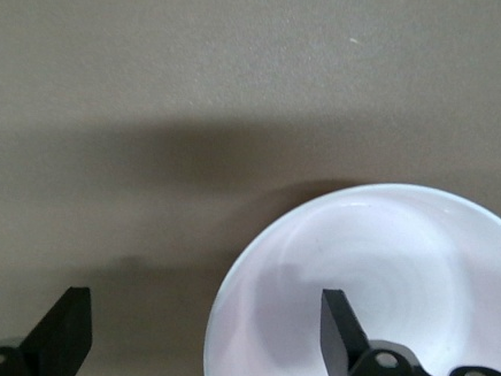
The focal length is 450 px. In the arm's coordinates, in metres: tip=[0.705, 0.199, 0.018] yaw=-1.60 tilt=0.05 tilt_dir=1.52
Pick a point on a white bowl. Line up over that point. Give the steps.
White bowl: pixel (441, 281)
Spot straight below the gripper: (213, 272)
Gap right in the image ≈ 0.095 m
Gap up in the image ≈ -0.003 m
Image right, in the arm's axes = (cos(yaw), sin(yaw)) = (cos(-1.60), sin(-1.60)) = (-0.029, -1.000)
Image up, in the arm's axes = (-sin(yaw), cos(yaw)) = (1.000, -0.029)
Move = gap right × image right + gap up × image up = 0.095 × (-0.029, -1.000) + (-0.003) × (1.000, -0.029) = (-0.006, -0.095) m
Goal = tip + move = (0.705, 0.199) + (-0.006, -0.095) = (0.699, 0.104) m
Length of the move = √((-0.006)² + (-0.095)²) = 0.095 m
Lined up before the move (within 0.02 m)? 0.095 ≥ 0.02, so no
